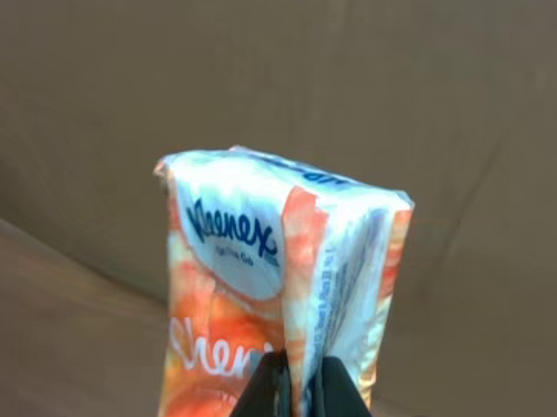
what depth is pixel (433, 206) at
Answer in inches. Digits only.
15.5
what depth is pixel (346, 98) at
Answer in inches. Digits only.
14.6
what depth is pixel (338, 267) at
Answer in inches. Digits only.
3.6
